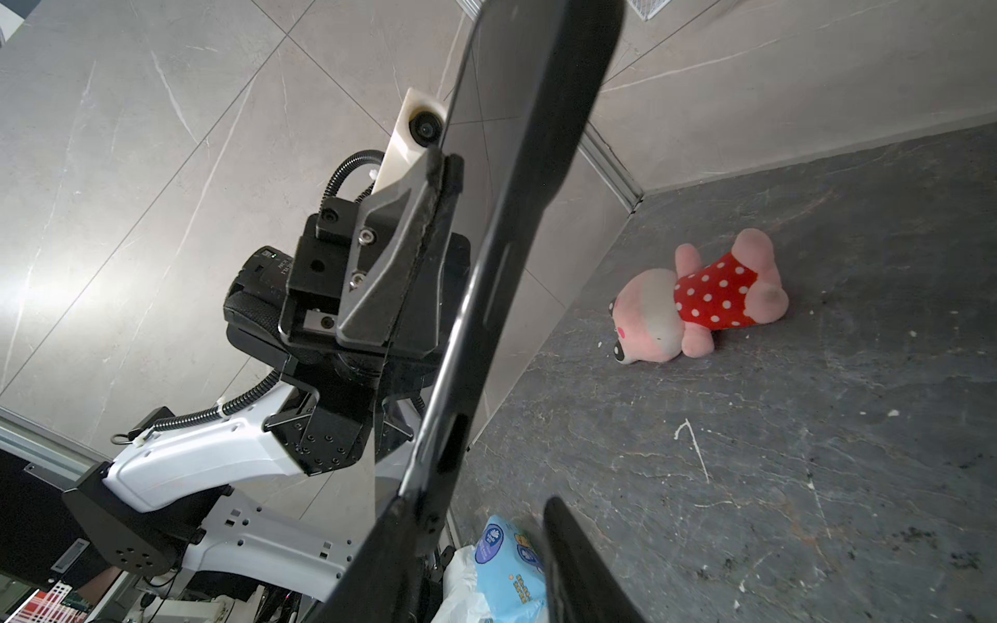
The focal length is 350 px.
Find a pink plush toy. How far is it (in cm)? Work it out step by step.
Location: (666, 310)
Edge pixels: (677, 247), (709, 353)
Apparent size = √((709 - 677)² + (353 - 247)²) = 111 px
Actual size ≈ 12.7 cm
Depth = focal length · actual size / apparent size = 350 · 12.7 / 111 = 40.0 cm
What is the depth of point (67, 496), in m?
0.290
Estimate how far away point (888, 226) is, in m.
0.345
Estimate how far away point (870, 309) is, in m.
0.317
